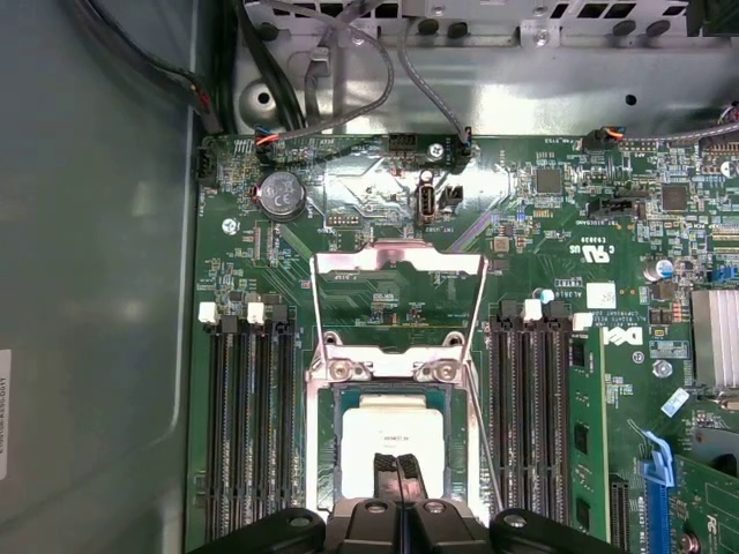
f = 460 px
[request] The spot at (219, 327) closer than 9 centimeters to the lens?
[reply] no
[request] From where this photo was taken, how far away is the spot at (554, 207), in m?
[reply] 0.209 meters
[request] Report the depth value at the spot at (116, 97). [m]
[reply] 0.149 meters
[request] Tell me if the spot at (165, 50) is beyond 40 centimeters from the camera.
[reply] no
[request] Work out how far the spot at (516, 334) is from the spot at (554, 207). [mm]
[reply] 62 millimeters
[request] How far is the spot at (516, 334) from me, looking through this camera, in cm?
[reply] 19.9 centimeters
